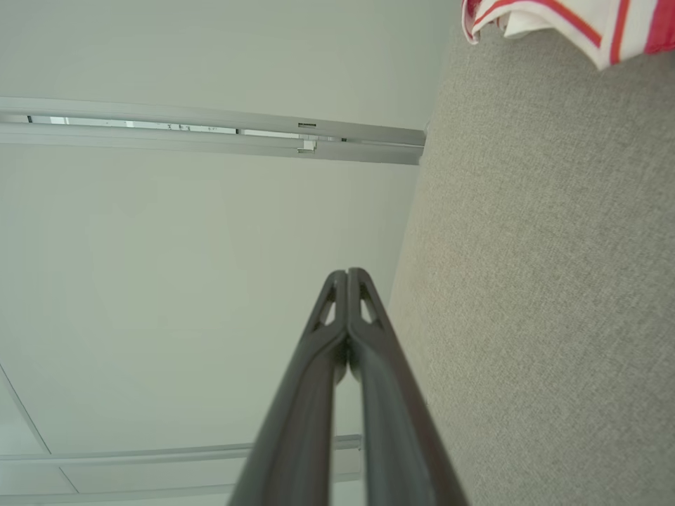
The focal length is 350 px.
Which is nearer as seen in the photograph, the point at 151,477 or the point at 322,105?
the point at 322,105

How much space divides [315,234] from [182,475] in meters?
0.87

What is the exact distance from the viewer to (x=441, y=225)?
0.34 m

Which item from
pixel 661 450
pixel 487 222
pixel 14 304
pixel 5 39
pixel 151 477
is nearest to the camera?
pixel 661 450

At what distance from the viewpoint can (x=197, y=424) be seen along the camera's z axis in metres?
0.92

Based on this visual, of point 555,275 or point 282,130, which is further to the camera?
point 282,130

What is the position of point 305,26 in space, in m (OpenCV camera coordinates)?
(-0.049, -0.350, 0.525)

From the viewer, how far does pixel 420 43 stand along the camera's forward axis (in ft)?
1.86

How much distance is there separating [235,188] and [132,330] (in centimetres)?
40.7

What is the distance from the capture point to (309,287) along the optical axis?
75.4 centimetres

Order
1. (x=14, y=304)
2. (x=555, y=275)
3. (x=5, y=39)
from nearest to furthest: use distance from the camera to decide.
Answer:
(x=555, y=275) → (x=5, y=39) → (x=14, y=304)

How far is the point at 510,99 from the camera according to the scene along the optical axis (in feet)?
0.80

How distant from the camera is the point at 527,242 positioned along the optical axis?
0.22 m

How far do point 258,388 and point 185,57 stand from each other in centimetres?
74.2

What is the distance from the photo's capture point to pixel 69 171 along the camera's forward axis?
572mm

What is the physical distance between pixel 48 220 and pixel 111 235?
0.11 m

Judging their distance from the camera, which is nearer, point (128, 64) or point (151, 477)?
point (128, 64)

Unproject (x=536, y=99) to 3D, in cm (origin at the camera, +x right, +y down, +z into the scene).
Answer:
(12.8, -9.8, 21.8)

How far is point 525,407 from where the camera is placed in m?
0.22

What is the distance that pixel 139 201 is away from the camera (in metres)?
0.61

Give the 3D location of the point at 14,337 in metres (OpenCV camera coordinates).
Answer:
(-0.697, 0.183, 0.715)

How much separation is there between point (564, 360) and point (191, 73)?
60.5 centimetres

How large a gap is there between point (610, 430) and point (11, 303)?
94.8 centimetres
